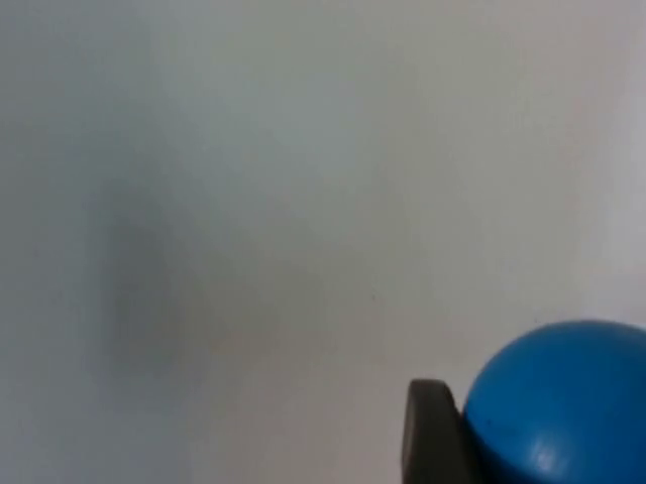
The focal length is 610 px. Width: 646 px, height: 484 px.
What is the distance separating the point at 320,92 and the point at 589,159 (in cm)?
6.1

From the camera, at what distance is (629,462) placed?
0.088m

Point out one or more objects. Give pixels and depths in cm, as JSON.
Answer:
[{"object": "blue ball", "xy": [560, 408], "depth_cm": 9.4}]

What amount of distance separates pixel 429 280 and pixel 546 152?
39 millimetres

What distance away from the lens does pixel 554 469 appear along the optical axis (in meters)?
0.091

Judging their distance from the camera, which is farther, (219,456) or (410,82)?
(219,456)

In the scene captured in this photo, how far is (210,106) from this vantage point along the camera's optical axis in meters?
0.140

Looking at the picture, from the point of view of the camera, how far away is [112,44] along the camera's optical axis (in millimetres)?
138

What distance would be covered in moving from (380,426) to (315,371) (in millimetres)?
22

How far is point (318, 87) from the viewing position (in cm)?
13.7

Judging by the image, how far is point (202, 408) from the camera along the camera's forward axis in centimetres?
15.9

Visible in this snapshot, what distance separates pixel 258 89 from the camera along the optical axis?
13.8 centimetres

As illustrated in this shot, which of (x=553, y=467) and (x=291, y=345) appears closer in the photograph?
(x=553, y=467)

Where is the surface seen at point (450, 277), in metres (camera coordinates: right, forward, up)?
(0.031, 0.146, -0.004)

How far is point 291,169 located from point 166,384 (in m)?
0.064

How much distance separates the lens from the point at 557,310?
146 mm

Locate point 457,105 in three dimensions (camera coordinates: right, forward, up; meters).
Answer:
(0.030, 0.136, 0.034)

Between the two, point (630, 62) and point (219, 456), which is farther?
point (219, 456)
